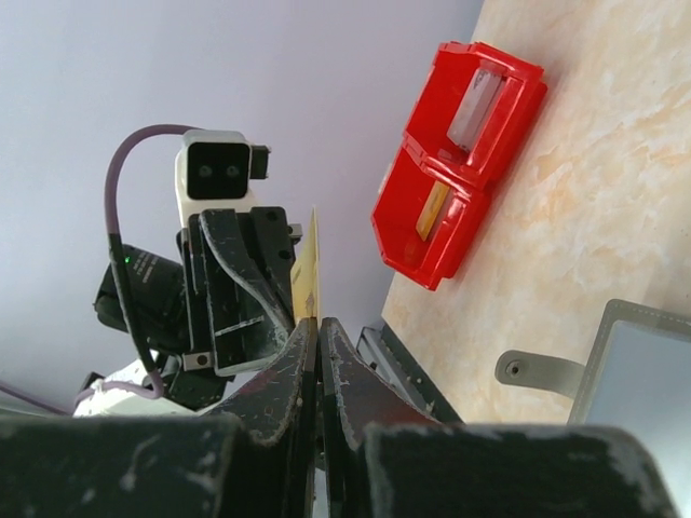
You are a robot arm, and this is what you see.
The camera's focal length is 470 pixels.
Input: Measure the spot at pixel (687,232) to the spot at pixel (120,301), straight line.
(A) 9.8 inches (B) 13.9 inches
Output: (B) 13.9 inches
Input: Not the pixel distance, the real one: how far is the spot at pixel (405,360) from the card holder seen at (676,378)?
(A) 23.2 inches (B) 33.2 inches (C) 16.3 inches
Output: (C) 16.3 inches
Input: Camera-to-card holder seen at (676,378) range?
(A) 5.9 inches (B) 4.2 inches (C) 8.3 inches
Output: (C) 8.3 inches
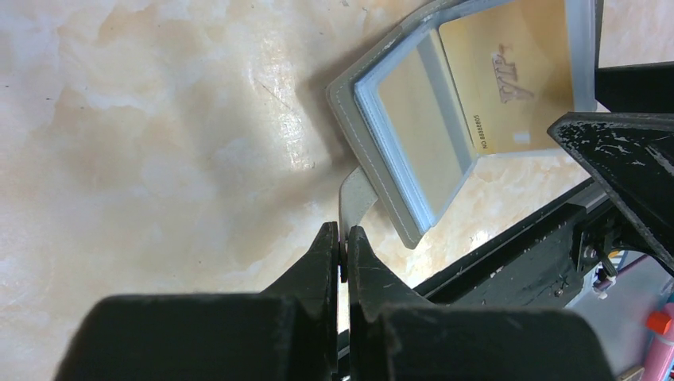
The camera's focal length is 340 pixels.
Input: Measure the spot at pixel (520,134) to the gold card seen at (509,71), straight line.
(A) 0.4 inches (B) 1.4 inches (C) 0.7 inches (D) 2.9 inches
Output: (B) 1.4 inches
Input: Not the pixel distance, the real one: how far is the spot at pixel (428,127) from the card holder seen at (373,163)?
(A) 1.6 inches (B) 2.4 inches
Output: (A) 1.6 inches
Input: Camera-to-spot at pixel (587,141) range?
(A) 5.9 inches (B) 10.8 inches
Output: (A) 5.9 inches
